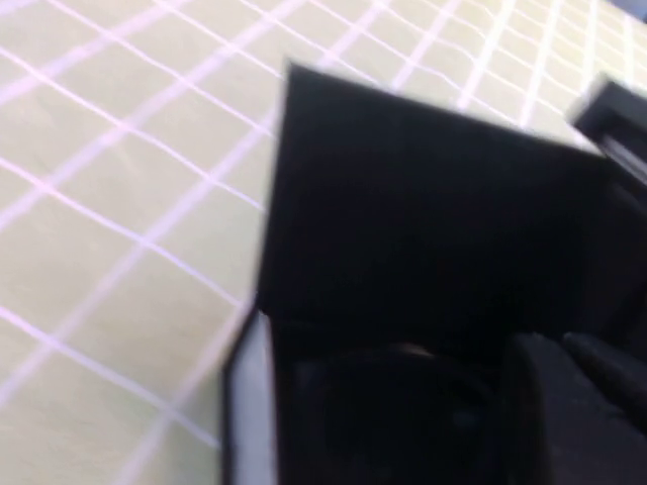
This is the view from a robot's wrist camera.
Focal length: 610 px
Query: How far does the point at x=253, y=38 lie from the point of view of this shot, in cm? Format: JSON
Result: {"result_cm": 32.9}
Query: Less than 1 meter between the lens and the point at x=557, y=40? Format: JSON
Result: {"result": true}
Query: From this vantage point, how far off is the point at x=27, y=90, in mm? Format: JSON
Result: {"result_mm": 242}
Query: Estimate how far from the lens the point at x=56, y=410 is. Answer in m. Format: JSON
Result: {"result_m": 0.166}
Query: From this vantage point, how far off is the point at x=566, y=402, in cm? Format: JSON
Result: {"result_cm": 8.6}
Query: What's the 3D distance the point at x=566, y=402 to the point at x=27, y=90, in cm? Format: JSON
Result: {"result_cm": 23.1}
